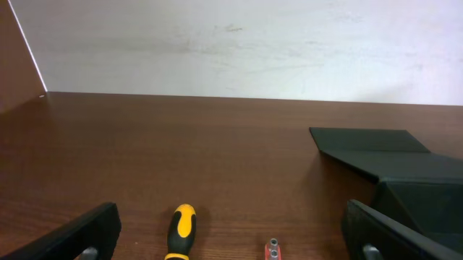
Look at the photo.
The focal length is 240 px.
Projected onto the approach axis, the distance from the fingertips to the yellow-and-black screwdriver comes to 4 inches.
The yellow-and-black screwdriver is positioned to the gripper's left.
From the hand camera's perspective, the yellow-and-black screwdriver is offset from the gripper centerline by 5 inches down.
